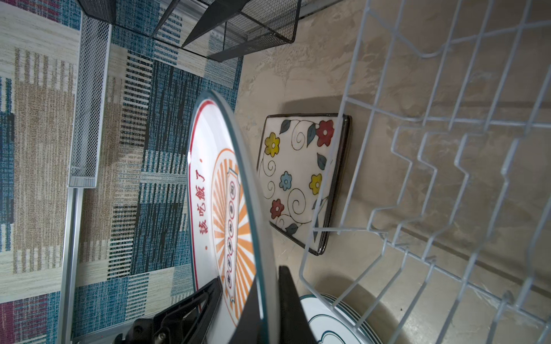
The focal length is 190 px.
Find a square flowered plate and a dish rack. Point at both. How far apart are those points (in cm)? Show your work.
Square flowered plate: pixel (297, 141), depth ≈ 37.7 cm
Dish rack: pixel (416, 123), depth ≈ 25.6 cm
Gap in the image plane ≈ 14.2 cm
Depth gap = 37.7 − 25.6 = 12.1 cm
Total distance = √(gap in the image plane² + depth gap²) = √(14.2² + 12.1²) = 18.7 cm
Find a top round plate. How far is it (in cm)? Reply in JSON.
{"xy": [232, 251], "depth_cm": 16.1}
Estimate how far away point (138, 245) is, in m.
0.68
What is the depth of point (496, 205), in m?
0.20
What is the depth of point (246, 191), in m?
0.08
